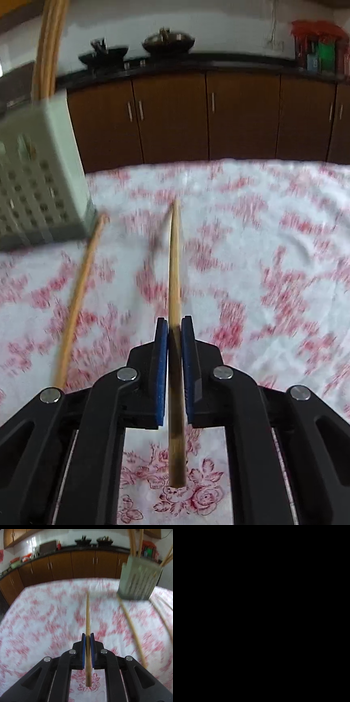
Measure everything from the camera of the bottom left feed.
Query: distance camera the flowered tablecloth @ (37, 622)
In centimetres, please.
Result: Depth: 19.0 centimetres.
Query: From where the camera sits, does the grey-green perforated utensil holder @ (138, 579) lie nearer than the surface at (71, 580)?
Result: yes
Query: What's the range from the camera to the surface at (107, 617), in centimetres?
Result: About 19.7 centimetres from the camera.
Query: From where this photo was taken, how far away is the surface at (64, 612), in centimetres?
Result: The camera is 21.0 centimetres from the surface at (64, 612).
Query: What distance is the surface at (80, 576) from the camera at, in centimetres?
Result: The camera is 130.5 centimetres from the surface at (80, 576).
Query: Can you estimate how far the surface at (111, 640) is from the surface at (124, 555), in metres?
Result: Estimated: 1.437 metres.
